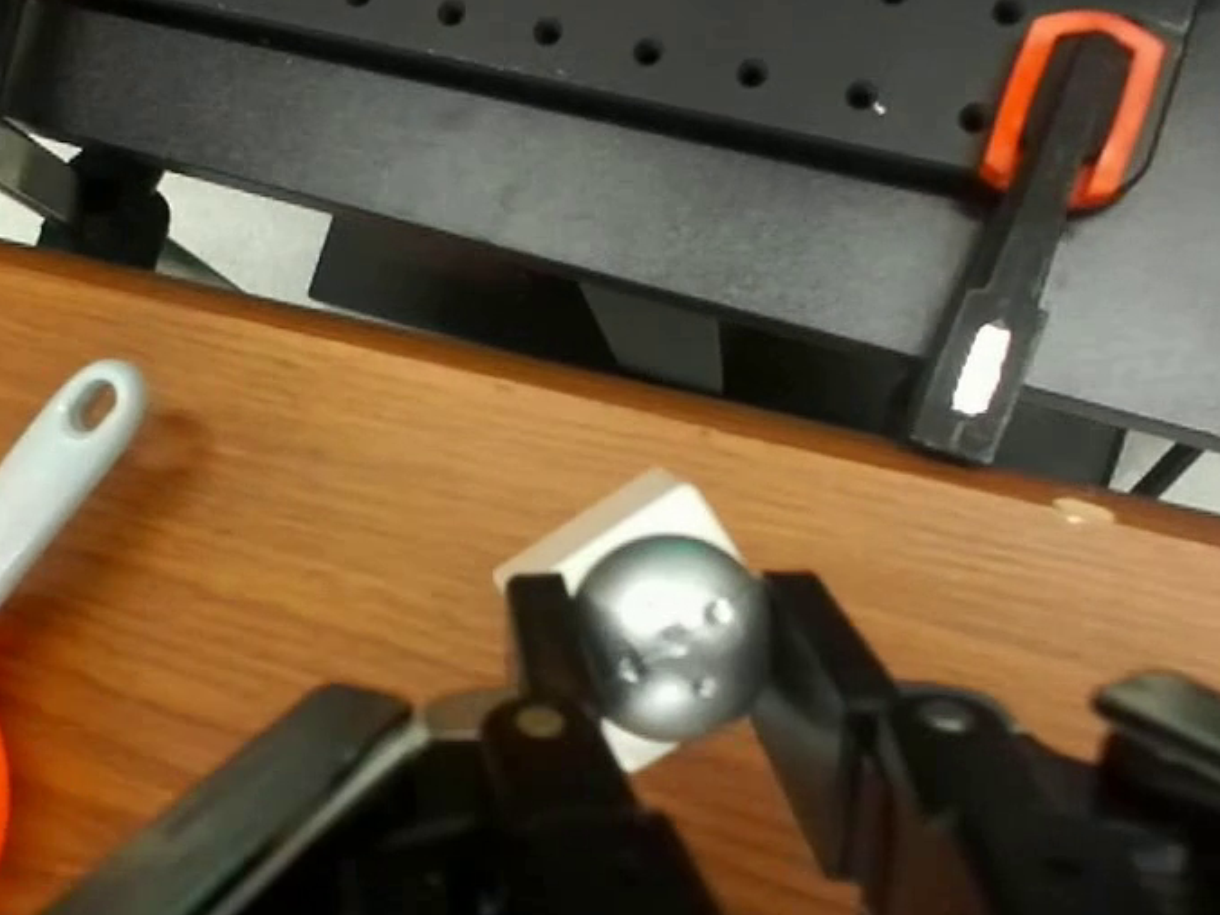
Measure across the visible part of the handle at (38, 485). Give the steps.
True size ≈ 1.9 cm
Edge pixels: (3, 457), (73, 512)
Size in pixels = √((73 - 3)² + (512 - 457)²) = 89 px
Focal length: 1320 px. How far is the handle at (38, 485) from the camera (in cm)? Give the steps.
Distance = focal length · true size / size in pixels = 1320 · 1.9 / 89 = 28.2 cm
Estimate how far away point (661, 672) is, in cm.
16.7
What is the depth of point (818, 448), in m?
0.271
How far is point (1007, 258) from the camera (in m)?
0.265
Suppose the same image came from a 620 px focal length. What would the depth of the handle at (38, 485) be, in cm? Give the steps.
Distance = focal length · true size / size in pixels = 620 · 1.9 / 89 = 13.2 cm
